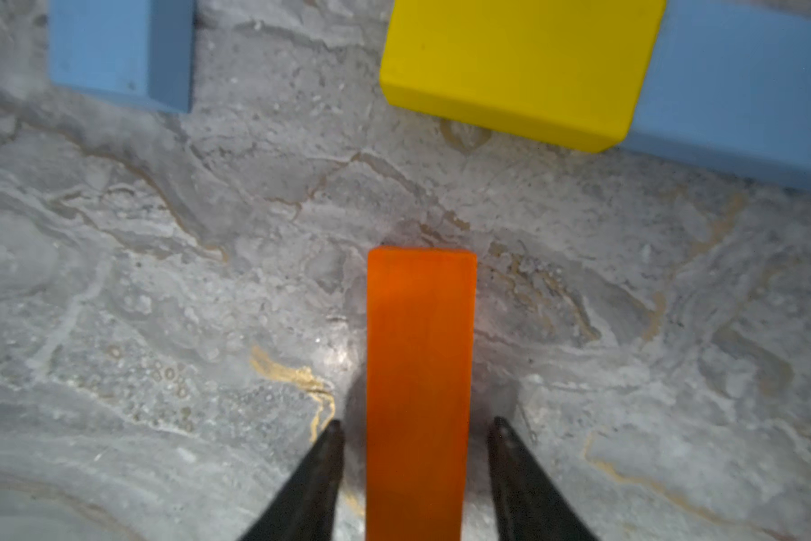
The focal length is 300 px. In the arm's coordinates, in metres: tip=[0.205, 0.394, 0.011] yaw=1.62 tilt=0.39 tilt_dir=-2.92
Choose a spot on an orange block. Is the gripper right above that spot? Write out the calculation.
Orange block: at (420, 327)
Spot straight below the gripper: (422, 438)
Error right in the image ≈ 0.000 m
Error up in the image ≈ 0.037 m
Image right, in the arm's axes = (cos(yaw), sin(yaw)) = (cos(1.62), sin(1.62)) = (-0.049, 0.999)
Image up, in the arm's axes = (-sin(yaw), cos(yaw)) = (-0.999, -0.049)
Move = error right × image right + error up × image up = 0.000 × (-0.049, 0.999) + 0.037 × (-0.999, -0.049) = (-0.037, -0.002) m
Target = tip + move = (0.205, 0.394) + (-0.037, -0.002) = (0.168, 0.392) m
Distance to move = √((-0.037)² + (-0.002)²) = 0.037 m
Lined up (within 0.02 m)? 0.037 ≥ 0.02, so no
